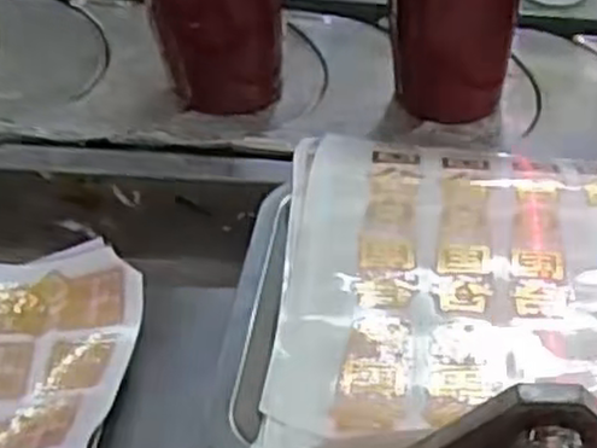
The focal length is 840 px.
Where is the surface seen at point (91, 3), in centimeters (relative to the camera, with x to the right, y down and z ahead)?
(-14.1, -16.0, 69.9)

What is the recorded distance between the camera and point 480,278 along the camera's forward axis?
0.42m

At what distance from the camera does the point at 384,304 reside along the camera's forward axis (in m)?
0.41

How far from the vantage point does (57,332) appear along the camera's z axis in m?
0.47

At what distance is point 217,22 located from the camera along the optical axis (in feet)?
1.85

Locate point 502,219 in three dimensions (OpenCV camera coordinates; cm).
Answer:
(11.1, -0.3, 44.4)

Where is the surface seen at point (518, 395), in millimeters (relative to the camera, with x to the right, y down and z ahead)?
(73, 56, 266)

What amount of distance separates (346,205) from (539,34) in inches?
10.94

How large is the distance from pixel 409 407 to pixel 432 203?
0.445ft

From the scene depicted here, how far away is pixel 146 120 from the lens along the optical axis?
58.5 cm

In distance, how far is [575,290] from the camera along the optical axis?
409 millimetres

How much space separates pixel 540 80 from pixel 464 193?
188 mm

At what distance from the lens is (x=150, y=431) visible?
0.42 meters

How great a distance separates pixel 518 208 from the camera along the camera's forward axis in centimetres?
44.8

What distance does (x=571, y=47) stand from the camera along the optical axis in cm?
62.6

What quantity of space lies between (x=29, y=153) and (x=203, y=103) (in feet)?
0.35
